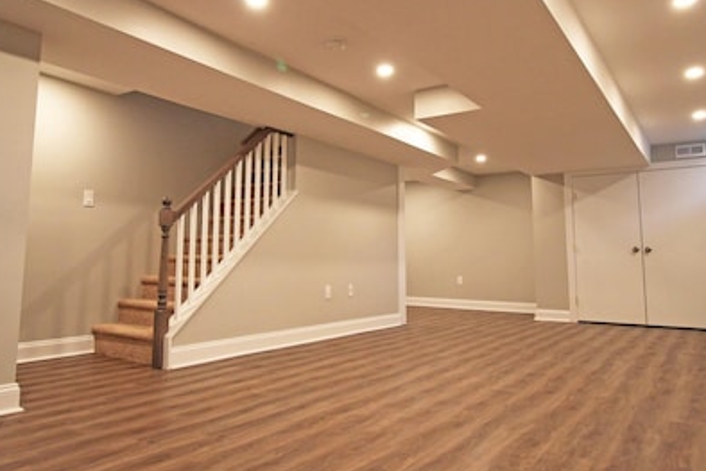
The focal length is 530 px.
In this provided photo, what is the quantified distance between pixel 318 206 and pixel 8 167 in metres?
3.10

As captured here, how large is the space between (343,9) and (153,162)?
3.05 meters

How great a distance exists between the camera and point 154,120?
5.03m

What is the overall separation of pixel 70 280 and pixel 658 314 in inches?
259

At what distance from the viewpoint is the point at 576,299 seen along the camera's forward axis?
7.22 meters

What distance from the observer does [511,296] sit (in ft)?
27.5

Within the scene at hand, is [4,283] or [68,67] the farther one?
[68,67]

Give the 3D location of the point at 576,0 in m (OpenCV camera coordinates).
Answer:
(1.30, -1.39, 3.14)

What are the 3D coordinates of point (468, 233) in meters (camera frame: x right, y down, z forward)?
(1.85, -0.05, 8.77)

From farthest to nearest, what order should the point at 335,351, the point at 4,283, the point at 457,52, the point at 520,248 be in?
the point at 520,248, the point at 335,351, the point at 457,52, the point at 4,283

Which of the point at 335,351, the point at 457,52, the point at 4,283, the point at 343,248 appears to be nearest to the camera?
the point at 4,283

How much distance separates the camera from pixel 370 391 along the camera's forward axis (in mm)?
3303

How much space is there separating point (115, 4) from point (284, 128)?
2247mm

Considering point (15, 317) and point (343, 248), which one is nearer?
point (15, 317)

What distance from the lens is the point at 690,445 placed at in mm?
2494

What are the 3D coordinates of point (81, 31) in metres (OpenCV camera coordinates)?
(-1.47, -1.11, 2.72)

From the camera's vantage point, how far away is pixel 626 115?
199 inches

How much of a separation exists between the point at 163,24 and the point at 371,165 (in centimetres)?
352

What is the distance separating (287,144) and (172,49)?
2093 mm

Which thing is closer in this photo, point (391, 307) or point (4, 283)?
point (4, 283)

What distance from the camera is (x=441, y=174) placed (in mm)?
7879

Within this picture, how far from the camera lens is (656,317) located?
268 inches

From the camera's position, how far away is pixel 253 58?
3626 millimetres
